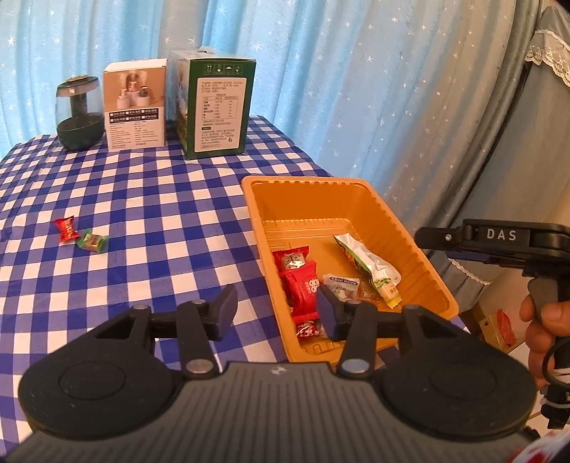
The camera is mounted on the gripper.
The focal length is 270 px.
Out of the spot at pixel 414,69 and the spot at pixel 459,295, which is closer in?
The spot at pixel 414,69.
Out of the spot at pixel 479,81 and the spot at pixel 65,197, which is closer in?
The spot at pixel 65,197.
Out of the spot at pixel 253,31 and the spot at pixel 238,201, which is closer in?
The spot at pixel 238,201.
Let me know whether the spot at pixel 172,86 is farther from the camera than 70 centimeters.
No.
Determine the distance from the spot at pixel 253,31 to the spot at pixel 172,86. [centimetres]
28.3 centimeters.
